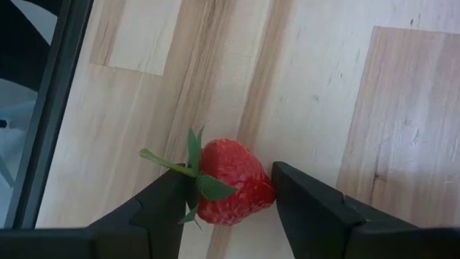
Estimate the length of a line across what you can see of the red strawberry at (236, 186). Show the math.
Real size ≈ 3.0 cm
Opposite edges: (235, 223), (239, 143)
Size in the image = √((239 - 235)² + (223 - 143)²) = 80 px
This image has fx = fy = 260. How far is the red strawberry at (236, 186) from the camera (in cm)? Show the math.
Depth = focal length · real size / size in the image = 260 · 3.0 / 80 = 9.8 cm
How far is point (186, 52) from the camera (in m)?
0.121
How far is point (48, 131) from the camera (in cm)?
13.8
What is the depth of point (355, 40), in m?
0.102
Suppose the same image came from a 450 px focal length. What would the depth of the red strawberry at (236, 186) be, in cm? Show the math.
Depth = focal length · real size / size in the image = 450 · 3.0 / 80 = 16.9 cm
